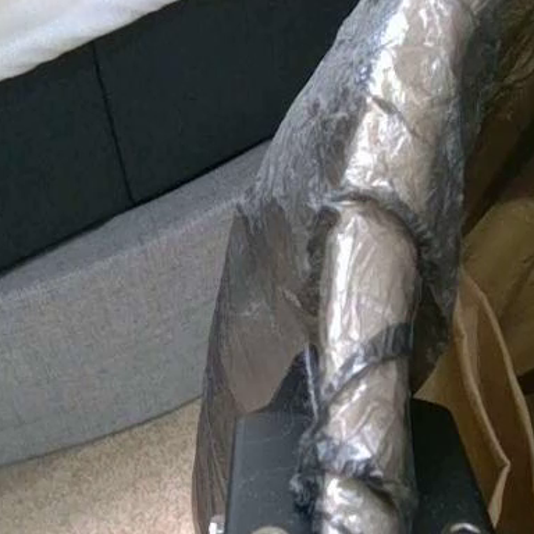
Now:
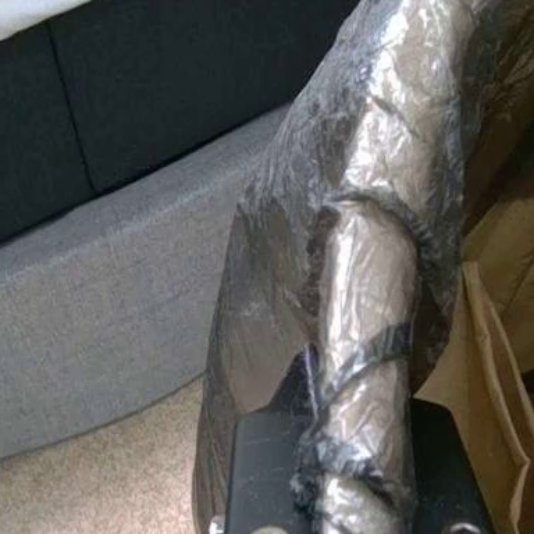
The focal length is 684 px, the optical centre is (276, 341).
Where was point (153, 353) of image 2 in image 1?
[186, 355]
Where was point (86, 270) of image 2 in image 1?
[125, 275]
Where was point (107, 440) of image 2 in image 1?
[142, 437]
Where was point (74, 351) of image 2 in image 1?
[112, 352]
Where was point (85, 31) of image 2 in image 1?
[126, 51]
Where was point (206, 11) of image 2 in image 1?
[239, 31]
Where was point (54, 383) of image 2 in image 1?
[93, 382]
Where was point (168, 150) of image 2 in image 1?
[202, 162]
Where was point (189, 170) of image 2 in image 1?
[222, 180]
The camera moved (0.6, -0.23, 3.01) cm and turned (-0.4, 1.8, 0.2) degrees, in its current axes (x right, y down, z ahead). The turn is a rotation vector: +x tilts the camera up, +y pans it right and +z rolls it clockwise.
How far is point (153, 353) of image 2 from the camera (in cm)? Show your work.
Same point in image 1: (186, 355)
Lens distortion: small
With the camera's turn undone = (186, 355) rotated by (0.4, -1.8, -0.2) degrees = (164, 351)
Shift in x = 164 − 153 = 11 px
Pixels from centre = 164 − 276 = -112 px
Depth = (focal length × move right − pixels from centre × move ahead) / shift = (684 × 0.6 − (-112) × 3.01) / 11 = (410.4 − (-337.12)) / 11 = 747.52 / 11 = 68.0 cm
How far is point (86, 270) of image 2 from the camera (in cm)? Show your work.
Same point in image 1: (125, 275)
Lens distortion: small, but non-square pixels can throw off triangulation
Depth by eye ≈ 61.8 cm
